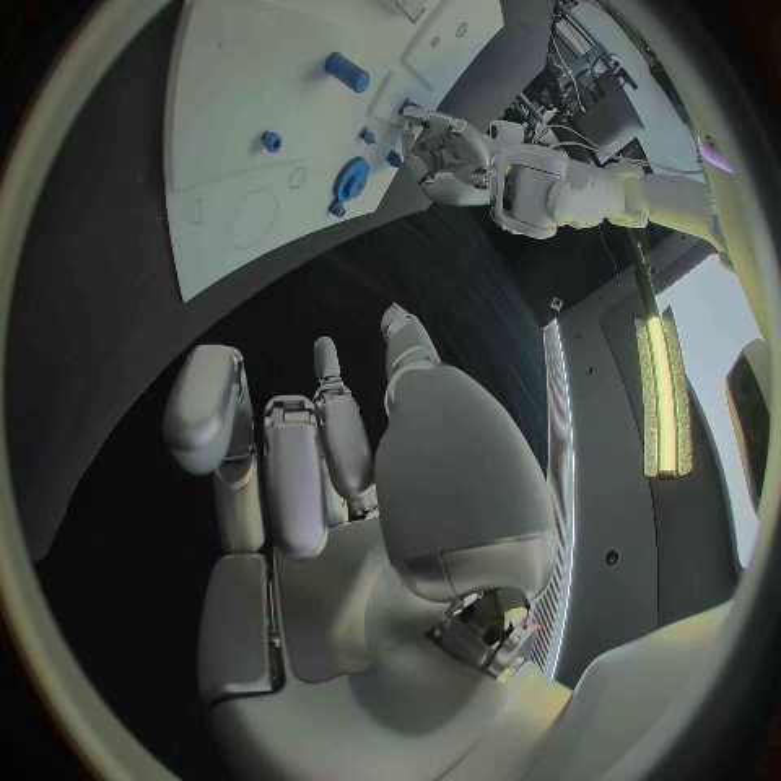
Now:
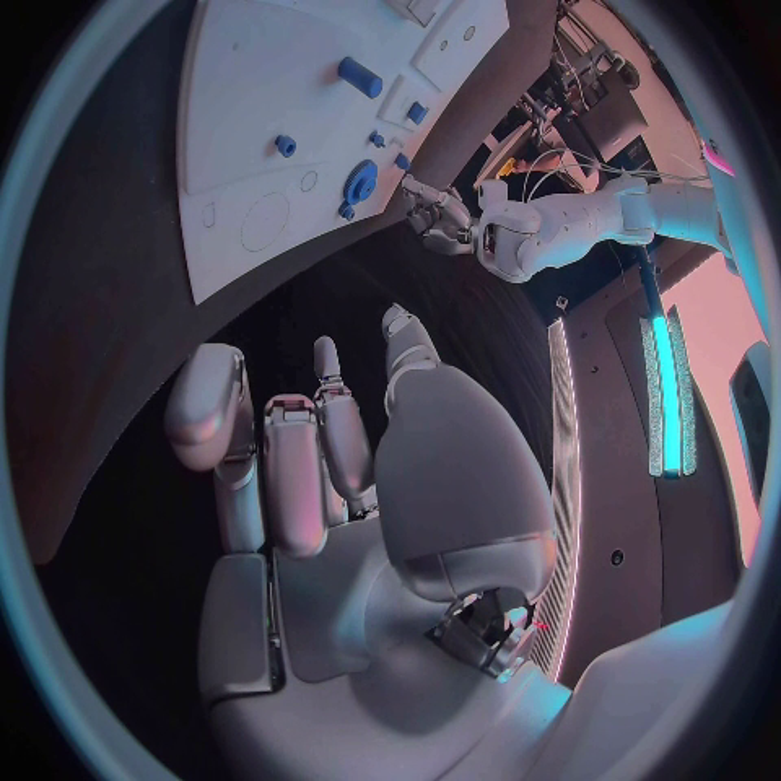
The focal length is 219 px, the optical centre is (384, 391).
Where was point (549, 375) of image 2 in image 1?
[544, 377]
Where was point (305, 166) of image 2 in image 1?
[293, 163]
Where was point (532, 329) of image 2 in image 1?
[527, 330]
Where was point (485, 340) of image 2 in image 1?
[480, 342]
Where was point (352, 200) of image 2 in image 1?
[342, 198]
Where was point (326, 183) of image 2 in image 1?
[315, 180]
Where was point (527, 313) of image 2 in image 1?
[523, 314]
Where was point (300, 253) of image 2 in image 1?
[290, 251]
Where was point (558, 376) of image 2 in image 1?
[553, 380]
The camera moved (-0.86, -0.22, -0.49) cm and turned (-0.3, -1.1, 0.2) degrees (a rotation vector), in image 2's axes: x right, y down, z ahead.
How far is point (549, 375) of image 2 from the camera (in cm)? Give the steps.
Same point in image 1: (544, 377)
Lens distortion: too large to triangulate
Depth by eye ≈ 194.1 cm
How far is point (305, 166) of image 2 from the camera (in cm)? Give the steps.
Same point in image 1: (293, 163)
Lens distortion: too large to triangulate
Depth by eye ≈ 17.1 cm
